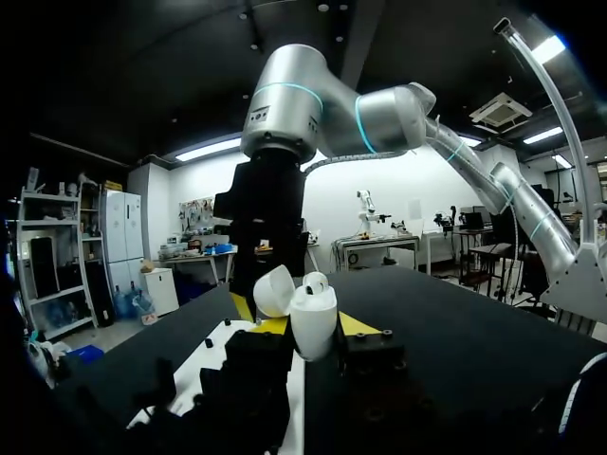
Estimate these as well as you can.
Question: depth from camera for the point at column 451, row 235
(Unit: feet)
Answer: 10.0

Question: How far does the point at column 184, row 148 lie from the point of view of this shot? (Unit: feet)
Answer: 8.8

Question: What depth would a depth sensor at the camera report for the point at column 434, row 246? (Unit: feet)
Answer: 10.5

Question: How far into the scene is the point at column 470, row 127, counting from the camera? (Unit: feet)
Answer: 8.9

